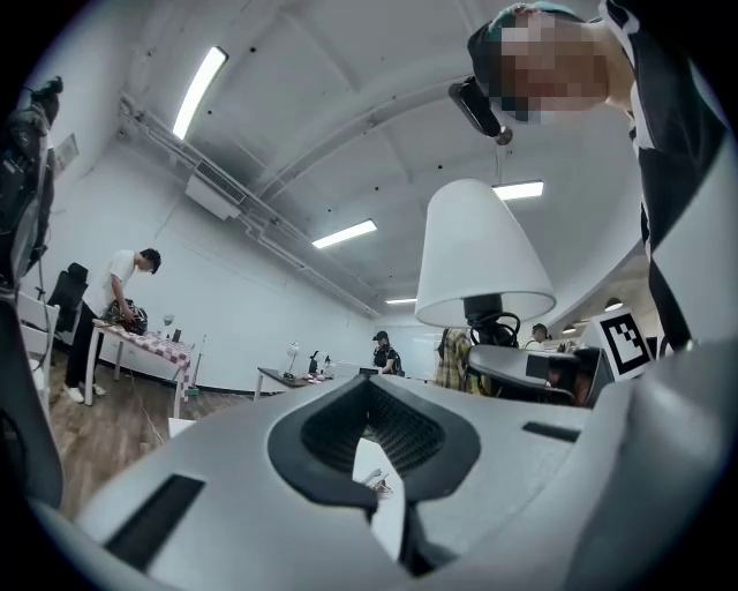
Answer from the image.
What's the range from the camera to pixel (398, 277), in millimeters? 5536 millimeters
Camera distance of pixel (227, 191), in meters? 1.912 meters
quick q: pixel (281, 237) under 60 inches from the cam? no
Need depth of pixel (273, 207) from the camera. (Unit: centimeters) 302.0 centimeters
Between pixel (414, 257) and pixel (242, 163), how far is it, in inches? 162.6 inches
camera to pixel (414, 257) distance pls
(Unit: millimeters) 4407 millimeters
